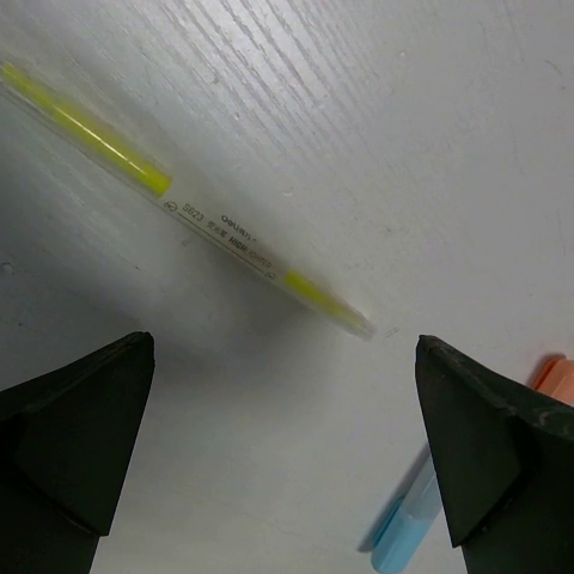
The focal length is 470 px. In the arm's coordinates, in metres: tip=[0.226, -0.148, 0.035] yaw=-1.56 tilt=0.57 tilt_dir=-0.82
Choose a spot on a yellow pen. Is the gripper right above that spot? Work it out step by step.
Yellow pen: at (66, 118)
Where the gripper would land: (254, 307)
Error right in the image: about -0.047 m
Error up in the image: about 0.069 m
Image right, in the arm's axes = (cos(yaw), sin(yaw)) = (cos(-1.56), sin(-1.56)) = (0.011, -1.000)
Image up, in the arm's axes = (-sin(yaw), cos(yaw)) = (1.000, 0.011)
Move = error right * image right + error up * image up = -0.047 * (0.011, -1.000) + 0.069 * (1.000, 0.011) = (0.068, 0.048) m
New position = tip + move = (0.226, -0.148) + (0.068, 0.048) = (0.294, -0.100) m
Distance to move = sqrt(0.068^2 + 0.048^2) = 0.083 m
Lined up (within 0.02 m)? 0.083 >= 0.02, so no
